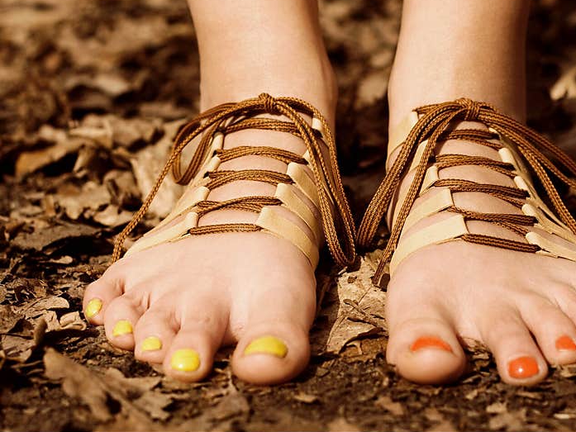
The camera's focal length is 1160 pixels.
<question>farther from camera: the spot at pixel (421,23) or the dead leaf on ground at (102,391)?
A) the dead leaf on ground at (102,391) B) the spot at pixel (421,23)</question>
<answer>B) the spot at pixel (421,23)</answer>
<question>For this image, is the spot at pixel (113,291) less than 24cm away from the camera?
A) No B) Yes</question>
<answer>A) No</answer>
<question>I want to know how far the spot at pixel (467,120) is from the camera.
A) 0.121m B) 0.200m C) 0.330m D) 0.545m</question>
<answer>D) 0.545m</answer>
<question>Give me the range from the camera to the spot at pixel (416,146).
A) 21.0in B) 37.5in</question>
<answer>A) 21.0in</answer>
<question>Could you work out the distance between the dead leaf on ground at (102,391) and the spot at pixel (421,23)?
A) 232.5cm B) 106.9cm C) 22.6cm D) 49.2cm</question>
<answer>C) 22.6cm</answer>
